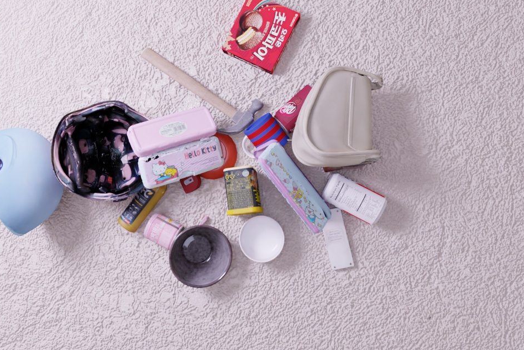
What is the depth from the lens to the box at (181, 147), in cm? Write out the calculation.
Opposite edges: (134, 152), (217, 127)
True size across the line of sight ≈ 19.5 cm
Size in pixels = sqrt((217 - 134)^2 + (152 - 127)^2) = 87 px
Focal length ≈ 510 px
Distance from the camera = focal length * true size / size in pixels = 510 * 19.5 / 87 = 114.3 cm
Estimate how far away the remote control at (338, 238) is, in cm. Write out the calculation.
Opposite edges: (331, 209), (345, 268)
True size across the line of sight ≈ 13.9 cm
Size in pixels = sqrt((345 - 331)^2 + (268 - 209)^2) = 61 px
Distance from the camera = focal length * true size / size in pixels = 510 * 13.9 / 61 = 116.2 cm
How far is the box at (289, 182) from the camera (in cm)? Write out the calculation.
Opposite edges: (265, 147), (325, 225)
True size across the line of sight ≈ 21.3 cm
Size in pixels = sqrt((325 - 265)^2 + (225 - 147)^2) = 98 px
Distance from the camera = focal length * true size / size in pixels = 510 * 21.3 / 98 = 110.8 cm
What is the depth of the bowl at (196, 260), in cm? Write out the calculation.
Opposite edges: (168, 256), (232, 256)
True size across the line of sight ≈ 14.7 cm
Size in pixels = 232 - 168 = 64 px
Distance from the camera = focal length * true size / size in pixels = 510 * 14.7 / 64 = 117.1 cm
